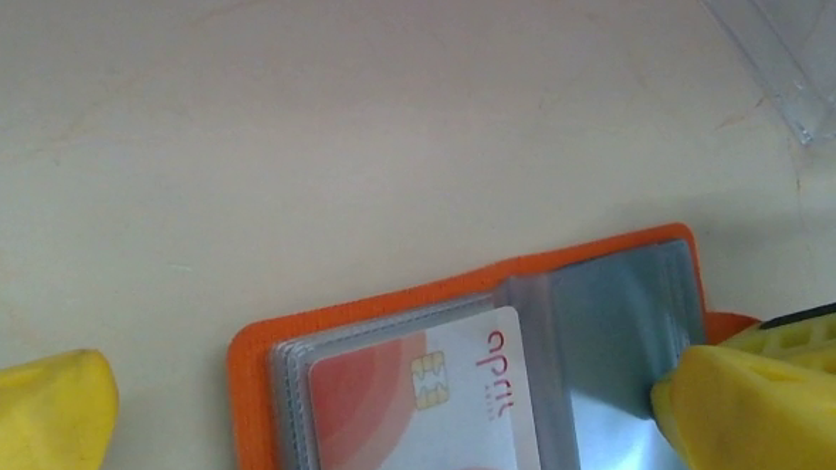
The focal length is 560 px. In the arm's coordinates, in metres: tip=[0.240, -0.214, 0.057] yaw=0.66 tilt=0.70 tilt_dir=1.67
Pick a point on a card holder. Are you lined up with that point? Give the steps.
Card holder: at (251, 376)
Going straight down, the gripper lands at: (338, 349)
Error right in the picture ≈ -0.016 m
Error up in the picture ≈ -0.006 m
Picture right, in the arm's axes = (cos(yaw), sin(yaw)) = (cos(0.66), sin(0.66)) = (0.790, 0.613)
Picture up, in the arm's axes = (-sin(yaw), cos(yaw)) = (-0.613, 0.790)
Move = error right · picture right + error up · picture up = -0.016 · (0.790, 0.613) + (-0.006) · (-0.613, 0.790) = (-0.009, -0.015) m
Target = tip + move = (0.240, -0.214) + (-0.009, -0.015) = (0.231, -0.229) m
Length of the move = √((-0.009)² + (-0.015)²) = 0.017 m
Lined up (within 0.02 m)? 0.017 < 0.02, so yes
